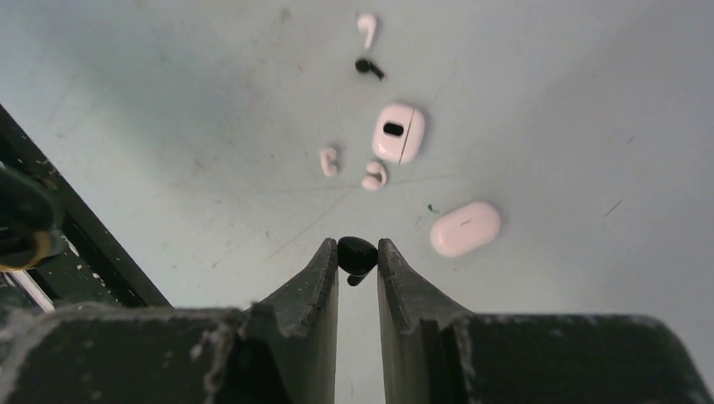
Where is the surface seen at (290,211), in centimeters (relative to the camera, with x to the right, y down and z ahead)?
(-6.7, 0.9, 35.0)

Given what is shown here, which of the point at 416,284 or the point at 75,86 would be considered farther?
the point at 75,86

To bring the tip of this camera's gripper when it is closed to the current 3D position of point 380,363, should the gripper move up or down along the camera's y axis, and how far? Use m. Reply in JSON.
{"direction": "down", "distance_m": 0.137}

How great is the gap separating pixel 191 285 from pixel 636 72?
488mm

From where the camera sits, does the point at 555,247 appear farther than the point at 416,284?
Yes

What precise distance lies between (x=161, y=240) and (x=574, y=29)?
1.503ft

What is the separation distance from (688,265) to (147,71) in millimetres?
566

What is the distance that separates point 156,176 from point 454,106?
0.298 meters

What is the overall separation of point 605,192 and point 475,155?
0.445 feet

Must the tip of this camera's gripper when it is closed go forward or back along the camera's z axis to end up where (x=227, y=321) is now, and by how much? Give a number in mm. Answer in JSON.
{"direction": "back", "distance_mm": 115}

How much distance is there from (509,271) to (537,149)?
123mm

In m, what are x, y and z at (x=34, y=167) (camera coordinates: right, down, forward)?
(-0.317, -0.034, 0.348)

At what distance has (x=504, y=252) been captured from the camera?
1.156 feet

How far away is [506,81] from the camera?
357mm

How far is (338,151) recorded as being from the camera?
0.352 meters

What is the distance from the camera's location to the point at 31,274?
34.1cm

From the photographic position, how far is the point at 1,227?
157 mm

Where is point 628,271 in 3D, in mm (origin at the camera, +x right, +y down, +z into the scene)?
(265, 68, 354)

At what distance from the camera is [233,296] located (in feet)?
1.137

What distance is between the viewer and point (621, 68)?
14.16 inches

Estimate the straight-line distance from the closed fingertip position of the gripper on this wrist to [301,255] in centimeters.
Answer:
21.0

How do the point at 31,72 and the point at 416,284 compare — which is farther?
the point at 31,72

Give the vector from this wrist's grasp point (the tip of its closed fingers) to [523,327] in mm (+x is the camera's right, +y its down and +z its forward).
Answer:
(16, -6, -116)

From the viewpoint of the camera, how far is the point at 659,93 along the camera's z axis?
36.0cm

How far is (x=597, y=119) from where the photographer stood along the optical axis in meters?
0.358
